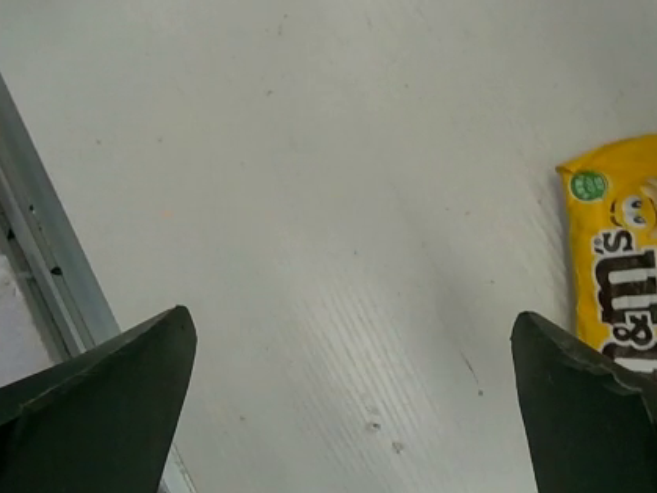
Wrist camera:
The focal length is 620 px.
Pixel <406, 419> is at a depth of 29 cm.
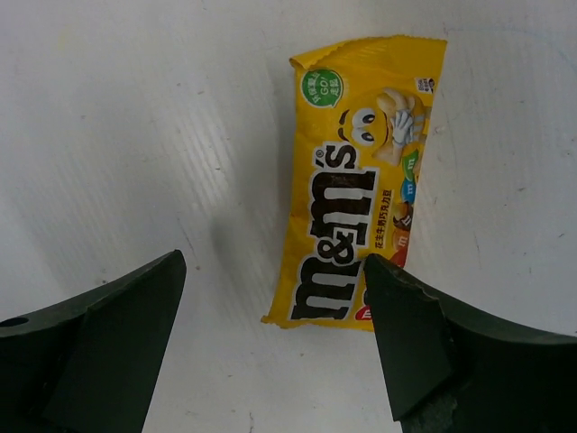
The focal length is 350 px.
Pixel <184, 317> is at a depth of 19 cm.
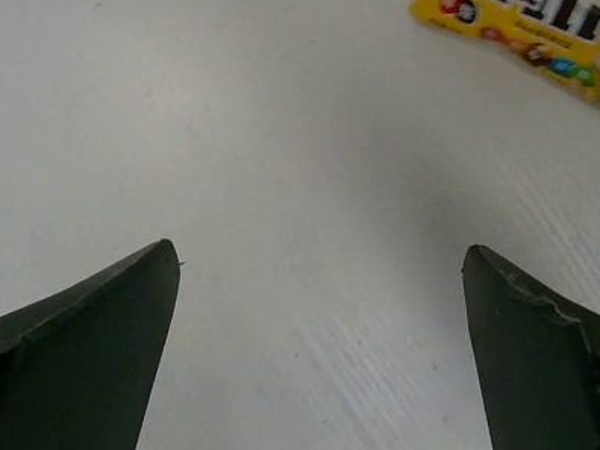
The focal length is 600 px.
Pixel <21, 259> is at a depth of 36 cm.
